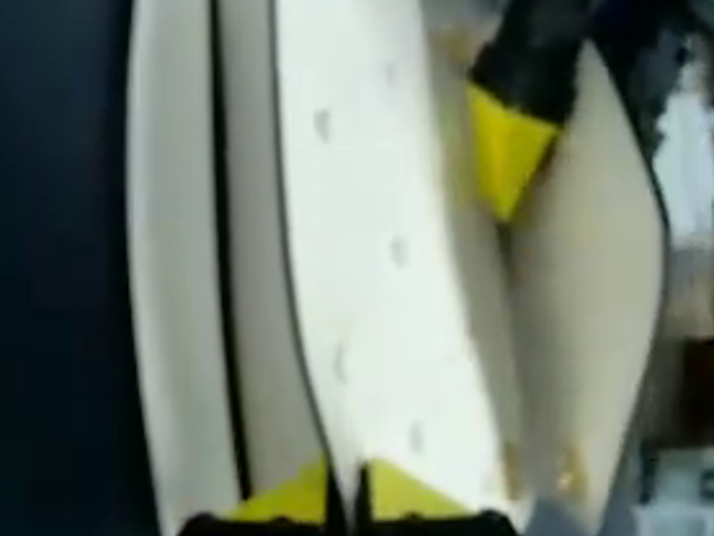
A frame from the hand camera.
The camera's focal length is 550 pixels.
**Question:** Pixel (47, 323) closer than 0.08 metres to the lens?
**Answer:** No

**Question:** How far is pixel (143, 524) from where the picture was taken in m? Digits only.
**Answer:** 0.121

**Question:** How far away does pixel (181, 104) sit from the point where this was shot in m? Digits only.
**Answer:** 0.140

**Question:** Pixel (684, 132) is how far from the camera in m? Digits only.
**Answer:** 1.415

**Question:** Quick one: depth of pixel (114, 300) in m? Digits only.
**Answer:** 0.125

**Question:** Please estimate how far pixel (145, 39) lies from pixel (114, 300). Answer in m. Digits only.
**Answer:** 0.072

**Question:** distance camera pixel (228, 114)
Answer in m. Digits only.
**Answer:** 0.149

